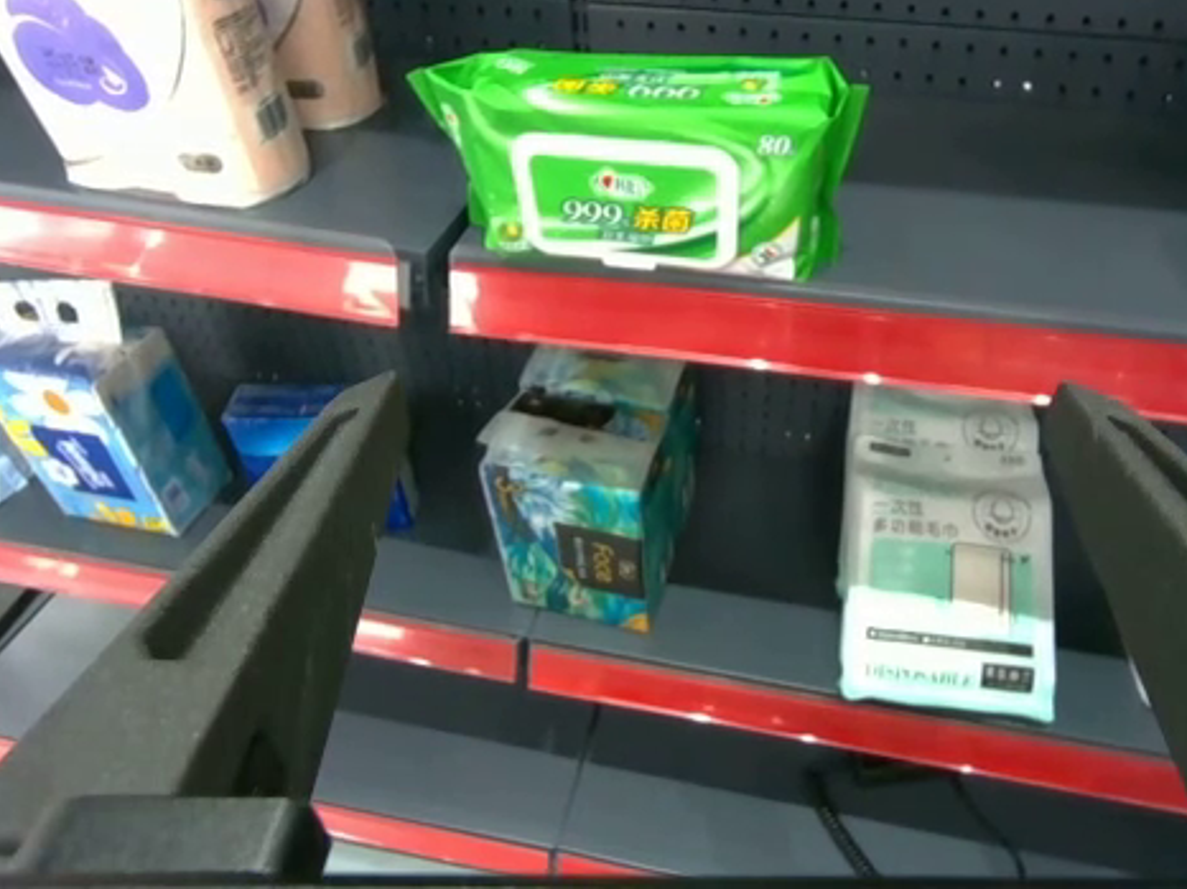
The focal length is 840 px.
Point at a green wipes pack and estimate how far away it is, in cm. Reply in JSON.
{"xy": [650, 161], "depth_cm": 40.0}
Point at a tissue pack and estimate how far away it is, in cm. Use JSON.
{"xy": [95, 406], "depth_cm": 69.5}
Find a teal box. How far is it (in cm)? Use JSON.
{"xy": [594, 439], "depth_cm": 64.4}
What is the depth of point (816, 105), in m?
0.39
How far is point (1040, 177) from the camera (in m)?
0.55
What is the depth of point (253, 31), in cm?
45.8
